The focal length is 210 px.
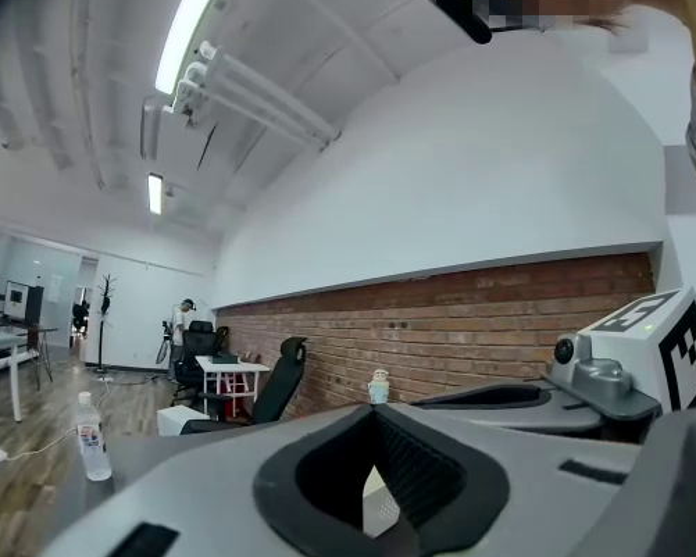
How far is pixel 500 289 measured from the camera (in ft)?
2.373

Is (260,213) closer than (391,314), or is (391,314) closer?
(391,314)

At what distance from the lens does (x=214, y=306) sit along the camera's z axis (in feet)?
12.221

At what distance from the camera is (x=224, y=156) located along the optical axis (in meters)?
2.488

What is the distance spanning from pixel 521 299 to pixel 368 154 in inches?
49.94

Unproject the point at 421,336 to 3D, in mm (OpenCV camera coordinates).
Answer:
(346, 273, 924)

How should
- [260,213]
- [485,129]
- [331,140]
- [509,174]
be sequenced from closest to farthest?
[509,174], [485,129], [331,140], [260,213]

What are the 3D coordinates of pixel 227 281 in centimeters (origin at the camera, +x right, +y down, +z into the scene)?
(-202.4, 1.6, 331.2)

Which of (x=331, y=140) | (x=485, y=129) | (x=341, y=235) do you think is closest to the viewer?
(x=485, y=129)

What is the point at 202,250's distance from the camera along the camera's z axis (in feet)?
13.960

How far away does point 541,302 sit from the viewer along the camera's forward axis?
59.9 cm

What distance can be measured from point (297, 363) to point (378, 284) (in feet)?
2.247

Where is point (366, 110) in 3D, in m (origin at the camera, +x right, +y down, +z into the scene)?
(0.125, -1.434, 1.554)

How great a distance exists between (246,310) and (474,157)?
112.92 inches

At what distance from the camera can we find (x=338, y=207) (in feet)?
4.682

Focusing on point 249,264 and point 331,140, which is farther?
point 249,264

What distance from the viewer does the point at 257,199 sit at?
10.019 ft

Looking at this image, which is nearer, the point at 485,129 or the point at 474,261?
the point at 474,261

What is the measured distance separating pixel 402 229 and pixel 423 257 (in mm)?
198

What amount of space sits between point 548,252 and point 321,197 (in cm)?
150.4

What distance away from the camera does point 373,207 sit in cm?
118.0

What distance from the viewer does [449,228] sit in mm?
814

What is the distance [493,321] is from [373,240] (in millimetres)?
705
